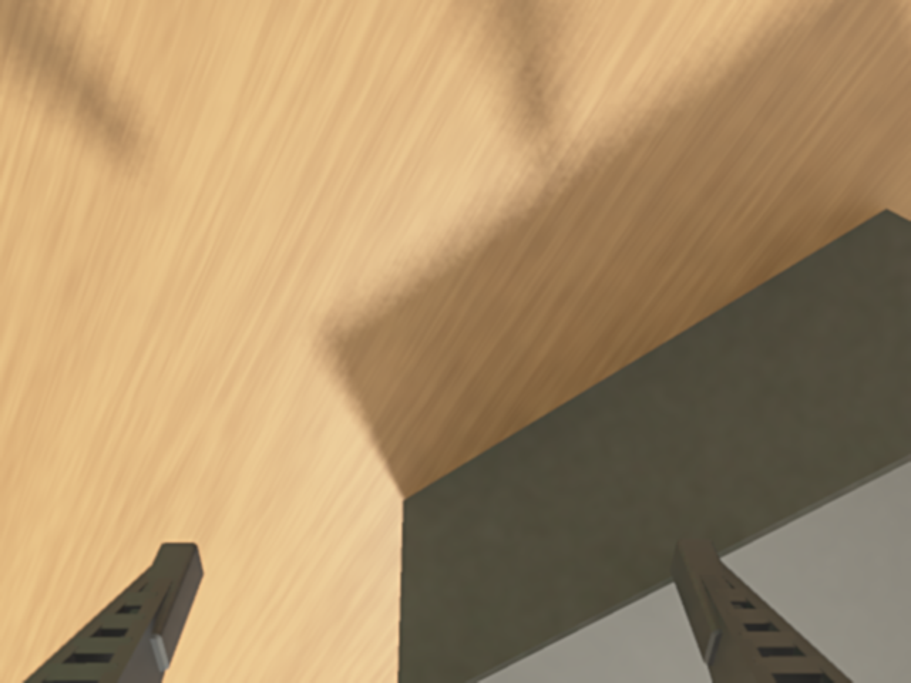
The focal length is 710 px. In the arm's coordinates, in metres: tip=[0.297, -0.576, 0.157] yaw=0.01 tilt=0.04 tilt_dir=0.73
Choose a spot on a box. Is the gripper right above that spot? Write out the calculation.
Box: pixel (689, 456)
Where the gripper would land: (431, 361)
Gap right in the picture: about 0.058 m
Gap up in the picture: about 0.000 m
Picture right, in the arm's axes = (cos(yaw), sin(yaw)) = (cos(0.01), sin(0.01)) = (1.000, 0.010)
Picture up, in the arm's axes = (-sin(yaw), cos(yaw)) = (-0.010, 1.000)
Move = gap right * picture right + gap up * picture up = 0.058 * (1.000, 0.010) + 0.000 * (-0.010, 1.000) = (0.058, 0.001) m
Goal = tip + move = (0.297, -0.576) + (0.058, 0.001) = (0.355, -0.575) m
Length of the move = sqrt(0.058^2 + 0.001^2) = 0.058 m
Lined up (within 0.02 m)? 0.058 >= 0.02, so no
